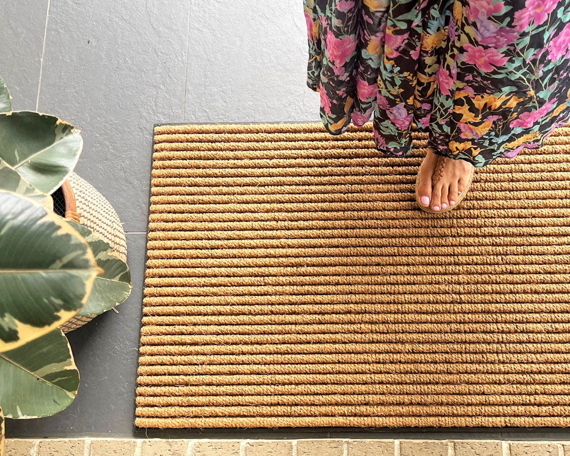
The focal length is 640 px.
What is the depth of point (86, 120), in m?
1.463
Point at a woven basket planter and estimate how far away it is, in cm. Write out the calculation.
Location: (90, 217)
Edges: (84, 179), (96, 315)
Apparent size = sqrt((96 - 84)^2 + (315 - 179)^2) = 137 px
Actual size ≈ 24.5 cm
Depth = focal length * actual size / apparent size = 640 * 24.5 / 137 = 114.5 cm
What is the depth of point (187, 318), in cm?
133.1
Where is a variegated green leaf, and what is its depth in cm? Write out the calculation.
Location: (109, 279)
Edges: (97, 234), (111, 308)
Apparent size = sqrt((111 - 97)^2 + (308 - 234)^2) = 75 px
Actual size ≈ 11.3 cm
Depth = focal length * actual size / apparent size = 640 * 11.3 / 75 = 96.4 cm
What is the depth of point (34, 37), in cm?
151.9
